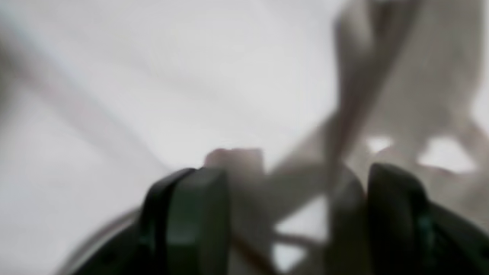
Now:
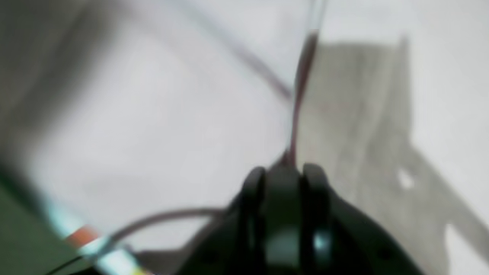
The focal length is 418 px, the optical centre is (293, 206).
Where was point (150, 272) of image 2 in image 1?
out of view
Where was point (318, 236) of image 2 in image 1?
on the gripper
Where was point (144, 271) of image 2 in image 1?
out of view
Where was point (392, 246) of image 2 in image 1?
on the gripper
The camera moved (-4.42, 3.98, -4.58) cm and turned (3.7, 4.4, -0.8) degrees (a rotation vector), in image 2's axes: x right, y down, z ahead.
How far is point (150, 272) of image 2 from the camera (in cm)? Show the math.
In image 1: out of view, so can't triangulate
Estimated depth ≈ 20.2 cm
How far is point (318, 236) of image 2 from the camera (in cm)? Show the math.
In image 1: it moves with the camera, so can't triangulate
Estimated depth ≈ 9.3 cm
